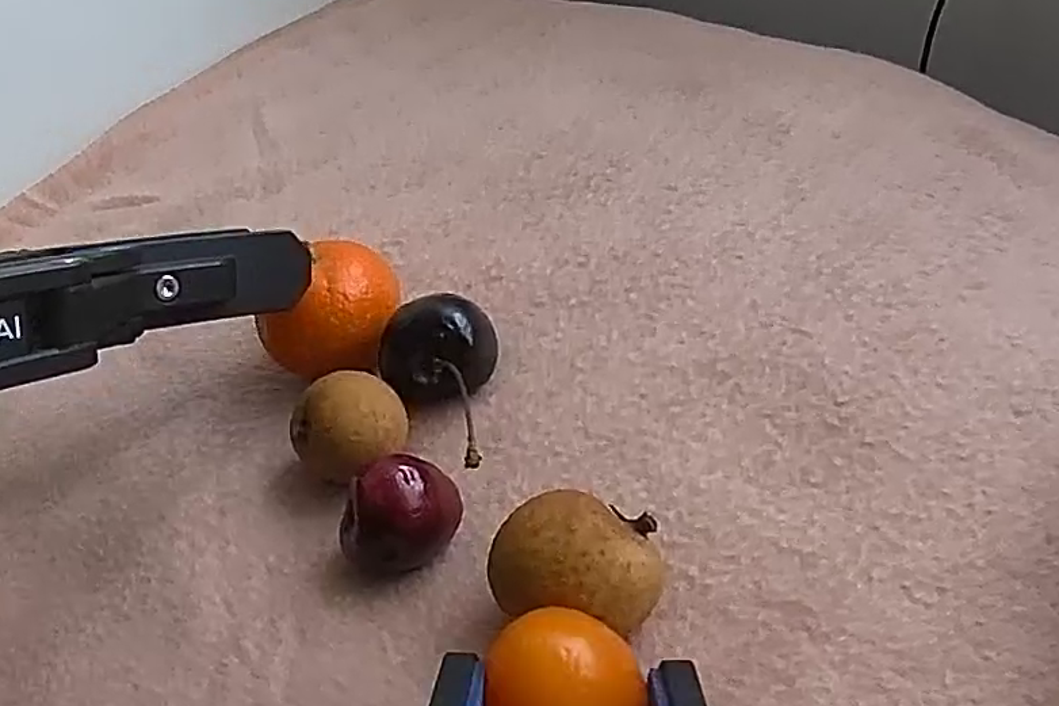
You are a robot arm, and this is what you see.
Q: If I stand where the camera is, which way do I move my hand to go from the small longan @ (348, 426) to the larger longan @ (574, 561), left or right?
A: right
Q: The gripper is over the larger longan @ (574, 561) and must go to the red cherry @ (402, 510). Which way across the image should it move, left or right?
A: left
Q: Which direction, right or left, would you tug the small longan @ (348, 426) to get it nearer the middle of the image?
A: right
